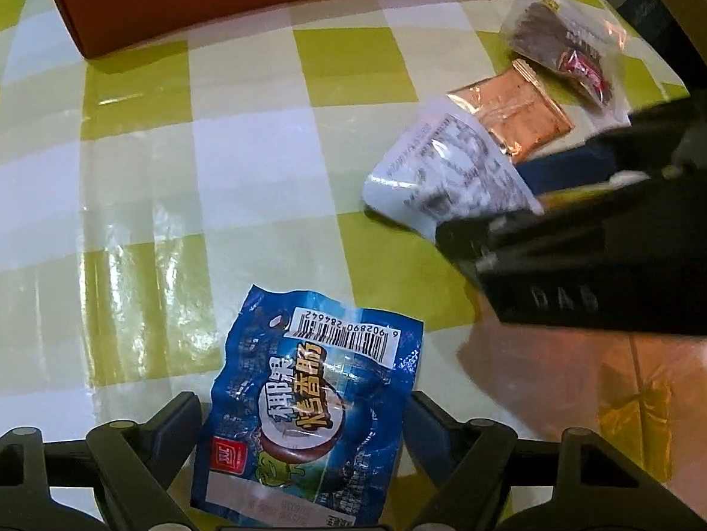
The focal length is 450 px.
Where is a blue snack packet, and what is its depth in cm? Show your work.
Position in the image: (300, 436)
Edge pixels: (211, 391), (400, 439)
Size in the image = √((400 - 211)² + (439 - 391)²) = 195 px
Real size ≈ 6.7 cm
Depth = focal length · real size / size in the image = 450 · 6.7 / 195 = 15.5 cm
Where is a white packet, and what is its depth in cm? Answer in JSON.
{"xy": [444, 170], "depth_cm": 17.8}
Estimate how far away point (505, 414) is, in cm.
17.5
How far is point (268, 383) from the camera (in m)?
0.15
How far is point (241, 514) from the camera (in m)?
0.14
